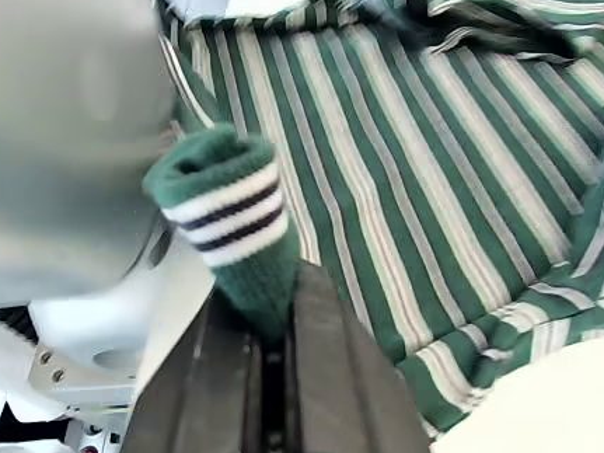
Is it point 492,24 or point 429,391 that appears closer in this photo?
point 429,391

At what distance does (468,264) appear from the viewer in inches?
8.35

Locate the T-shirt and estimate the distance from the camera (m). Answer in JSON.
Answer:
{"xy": [475, 174], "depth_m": 0.238}

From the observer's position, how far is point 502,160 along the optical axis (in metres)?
0.241

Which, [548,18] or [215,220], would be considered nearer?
[215,220]

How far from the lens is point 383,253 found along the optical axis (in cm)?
21.8

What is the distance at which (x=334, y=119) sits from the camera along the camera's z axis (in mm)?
265

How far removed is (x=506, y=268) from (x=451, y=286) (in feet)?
0.094

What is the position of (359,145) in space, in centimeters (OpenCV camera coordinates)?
(3.4, -4.9, 25.4)

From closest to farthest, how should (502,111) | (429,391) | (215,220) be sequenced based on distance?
(215,220), (429,391), (502,111)

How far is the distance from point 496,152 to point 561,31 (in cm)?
9.8

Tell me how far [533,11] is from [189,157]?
297 millimetres

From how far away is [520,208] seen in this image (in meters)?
0.225

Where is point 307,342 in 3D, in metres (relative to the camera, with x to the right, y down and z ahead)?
(0.001, 0.018, 0.064)

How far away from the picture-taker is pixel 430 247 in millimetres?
219

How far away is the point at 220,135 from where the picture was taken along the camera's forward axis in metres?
0.065

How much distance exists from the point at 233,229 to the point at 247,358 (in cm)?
1.9

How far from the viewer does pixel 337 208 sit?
232 millimetres
